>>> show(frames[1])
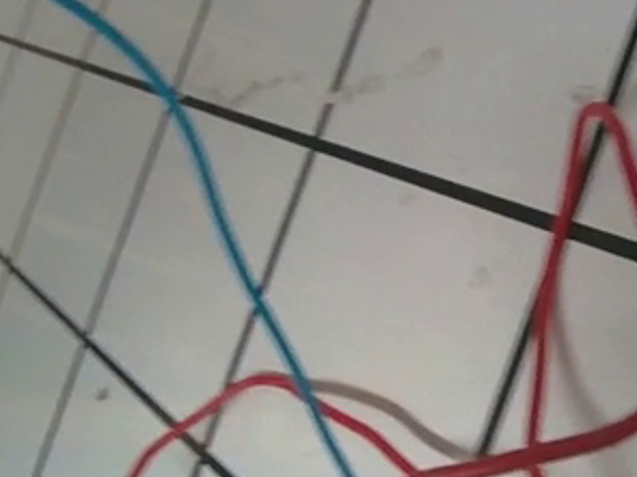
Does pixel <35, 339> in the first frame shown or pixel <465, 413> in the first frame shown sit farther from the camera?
Pixel <35, 339> in the first frame shown.
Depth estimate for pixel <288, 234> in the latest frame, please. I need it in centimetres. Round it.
26 cm.
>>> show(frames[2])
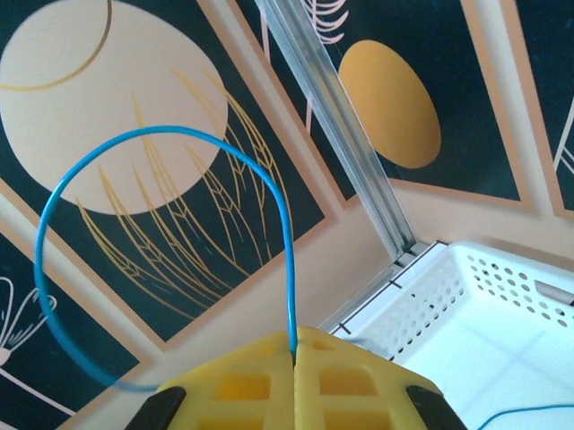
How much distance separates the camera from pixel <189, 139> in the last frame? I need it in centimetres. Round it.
47 cm.
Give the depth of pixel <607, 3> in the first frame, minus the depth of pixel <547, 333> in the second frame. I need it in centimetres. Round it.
-16 cm.
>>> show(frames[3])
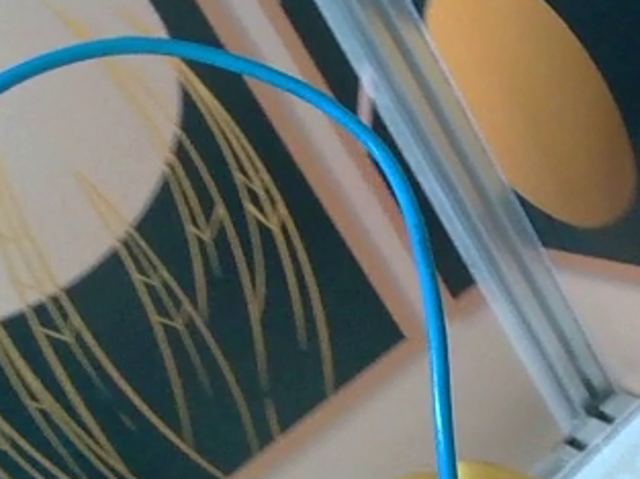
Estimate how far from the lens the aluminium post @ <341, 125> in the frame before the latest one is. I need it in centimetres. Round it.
52 cm.
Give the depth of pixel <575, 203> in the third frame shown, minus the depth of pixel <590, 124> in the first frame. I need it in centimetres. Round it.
30 cm.
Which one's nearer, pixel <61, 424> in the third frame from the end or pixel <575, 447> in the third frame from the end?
Pixel <575, 447> in the third frame from the end.
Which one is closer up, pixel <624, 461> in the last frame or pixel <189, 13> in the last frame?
Pixel <624, 461> in the last frame.
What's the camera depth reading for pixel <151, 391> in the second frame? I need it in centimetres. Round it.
52 cm.
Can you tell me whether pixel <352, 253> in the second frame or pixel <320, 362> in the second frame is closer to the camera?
Pixel <320, 362> in the second frame.
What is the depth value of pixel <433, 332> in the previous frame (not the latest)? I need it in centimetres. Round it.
42 cm.
